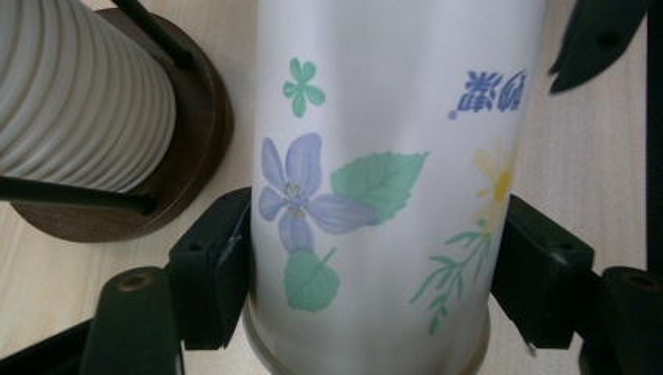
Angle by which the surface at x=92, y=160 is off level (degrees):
89 degrees
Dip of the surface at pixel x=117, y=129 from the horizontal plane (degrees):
88 degrees
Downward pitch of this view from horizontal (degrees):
80 degrees
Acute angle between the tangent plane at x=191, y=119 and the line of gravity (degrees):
87 degrees
